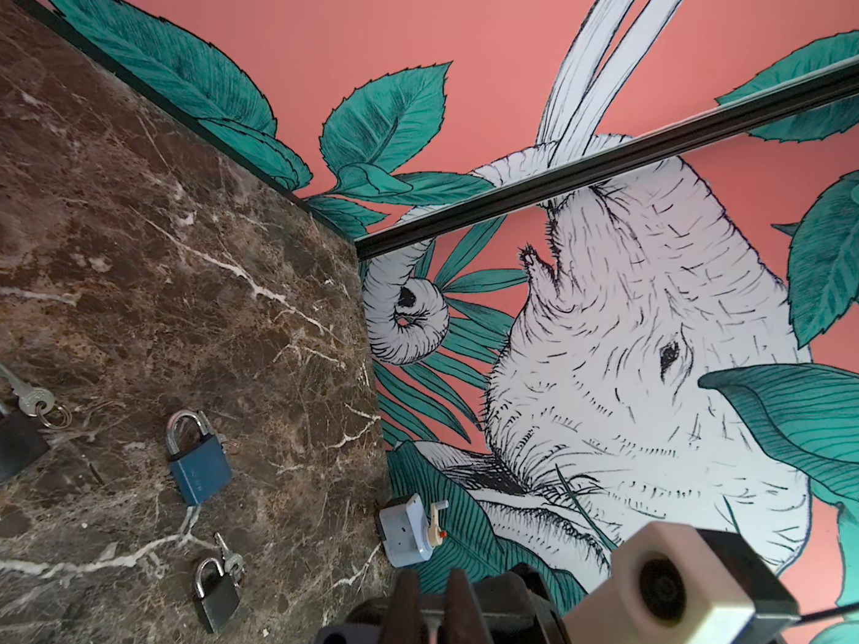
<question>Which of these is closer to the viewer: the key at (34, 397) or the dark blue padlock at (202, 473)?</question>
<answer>the key</answer>
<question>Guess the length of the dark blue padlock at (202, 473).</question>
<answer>7.3 centimetres</answer>
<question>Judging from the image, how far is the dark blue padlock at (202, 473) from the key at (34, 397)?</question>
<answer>12.4 centimetres</answer>
